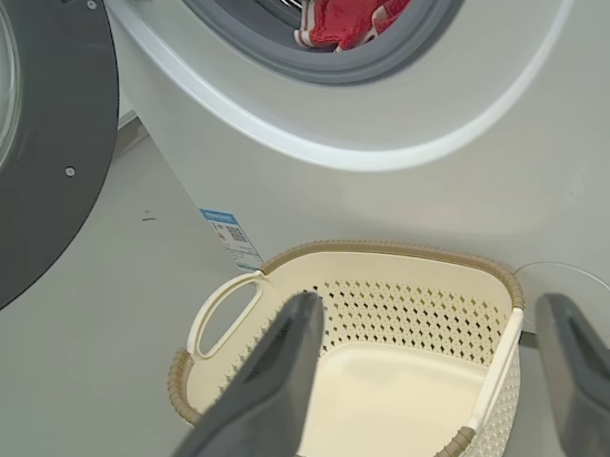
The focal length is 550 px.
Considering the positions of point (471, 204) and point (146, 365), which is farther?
point (146, 365)

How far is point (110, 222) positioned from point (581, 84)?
1.030 m

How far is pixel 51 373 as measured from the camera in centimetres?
82.7

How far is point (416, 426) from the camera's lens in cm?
50.5

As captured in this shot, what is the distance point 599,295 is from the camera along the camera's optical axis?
0.435 meters

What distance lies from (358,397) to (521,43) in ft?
1.243

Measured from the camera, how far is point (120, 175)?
1.404 m

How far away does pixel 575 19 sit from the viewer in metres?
0.324

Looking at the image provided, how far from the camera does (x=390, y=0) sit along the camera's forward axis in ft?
1.583

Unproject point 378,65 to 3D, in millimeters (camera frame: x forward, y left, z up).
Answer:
(456, -60, 131)

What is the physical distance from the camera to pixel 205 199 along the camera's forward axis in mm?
703

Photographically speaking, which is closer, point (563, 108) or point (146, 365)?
point (563, 108)

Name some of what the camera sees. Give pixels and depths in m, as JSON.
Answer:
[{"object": "washing machine", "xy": [608, 139], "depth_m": 0.351}]

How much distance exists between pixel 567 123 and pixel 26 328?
895 mm

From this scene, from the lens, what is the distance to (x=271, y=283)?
22.90 inches

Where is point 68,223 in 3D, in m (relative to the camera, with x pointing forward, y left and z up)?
(0.549, 0.213, 0.002)

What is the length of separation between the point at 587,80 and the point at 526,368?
0.298m

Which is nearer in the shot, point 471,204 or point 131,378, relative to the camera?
point 471,204
